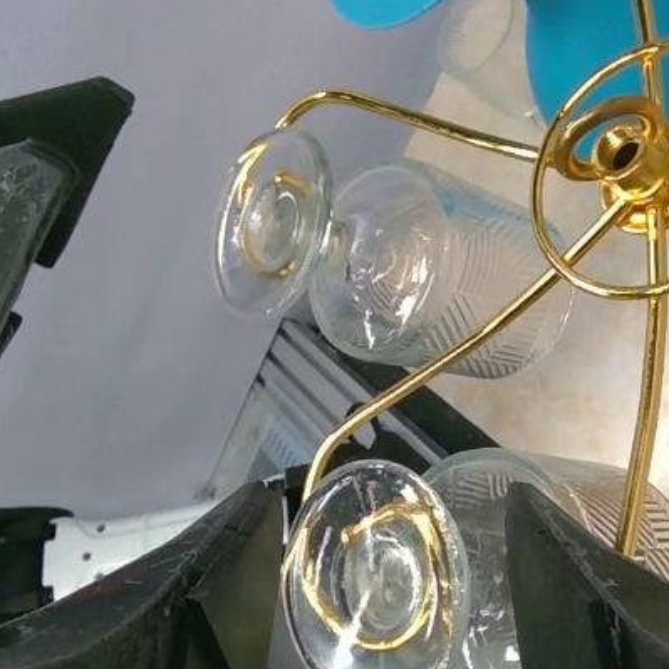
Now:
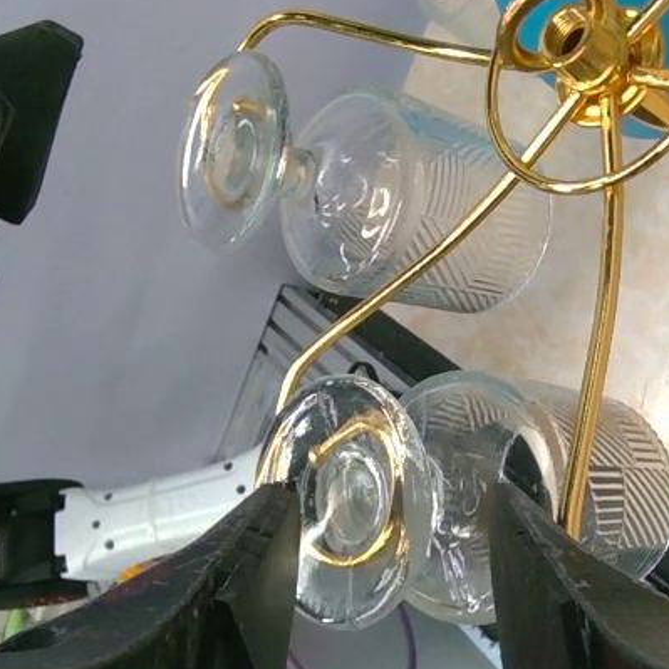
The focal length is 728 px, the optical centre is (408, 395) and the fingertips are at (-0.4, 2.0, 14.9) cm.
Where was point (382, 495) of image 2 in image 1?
[416, 582]
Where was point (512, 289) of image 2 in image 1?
[531, 358]
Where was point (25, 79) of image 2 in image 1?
[73, 132]
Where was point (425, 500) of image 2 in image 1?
[457, 587]
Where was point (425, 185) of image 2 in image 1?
[457, 262]
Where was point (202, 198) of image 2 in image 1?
[237, 264]
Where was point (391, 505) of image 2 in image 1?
[426, 593]
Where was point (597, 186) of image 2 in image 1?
[641, 294]
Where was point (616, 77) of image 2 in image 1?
[663, 190]
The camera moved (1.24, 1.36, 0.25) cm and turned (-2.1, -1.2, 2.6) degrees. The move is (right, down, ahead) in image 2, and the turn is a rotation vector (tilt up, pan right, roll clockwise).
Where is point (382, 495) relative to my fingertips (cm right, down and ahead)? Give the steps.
Same point in image 1: (416, 582)
Lens distortion: small
Corrected for the turn = (416, 582) rotated by (2.1, 1.2, -2.6) degrees = (439, 553)
Parallax in y = 553 - 495 = 58 px
Pixels from centre = 553 - 395 = 158 px
Depth = (focal length * move down - pixels from centre * move ahead) / parallax = (728 * 1.36 - 158 * 0.25) / 58 = (990.08 - 39.5) / 58 = 950.58 / 58 = 16.4 cm
Right of the camera = (x - centre x) * depth / focal length = (382 - 408) * 16.4 / 728 = -0.6 cm
Down from the camera = (y - centre y) * depth / focal length = (495 - 395) * 16.4 / 728 = 2.3 cm
From the fingertips = (right, down, depth) - fingertips = (-0.6, 2.3, 16.4) - (-0.4, 2.0, 14.9) = (-0.2, 0.3, 1.5) cm
Between the fingers? maybe
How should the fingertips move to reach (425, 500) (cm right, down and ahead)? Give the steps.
Same point in image 1: (457, 587)
Lens distortion: small
Corrected for the turn = (457, 587) rotated by (2.1, 1.2, -2.6) degrees = (480, 556)
Parallax in y = 556 - 500 = 56 px
Pixels from centre = 556 - 395 = 161 px
Depth = (focal length * move down - pixels from centre * move ahead) / parallax = (728 * 1.36 - 161 * 0.25) / 56 = (990.08 - 40.25) / 56 = 949.83 / 56 = 17.0 cm
Right of the camera = (x - centre x) * depth / focal length = (425 - 408) * 17.0 / 728 = 0.4 cm
Down from the camera = (y - centre y) * depth / focal length = (500 - 395) * 17.0 / 728 = 2.5 cm
From the fingertips = (right, down, depth) - fingertips = (0.4, 2.5, 17.0) - (-0.4, 2.0, 14.9) = (0.8, 0.5, 2.1) cm
Between the fingers? no
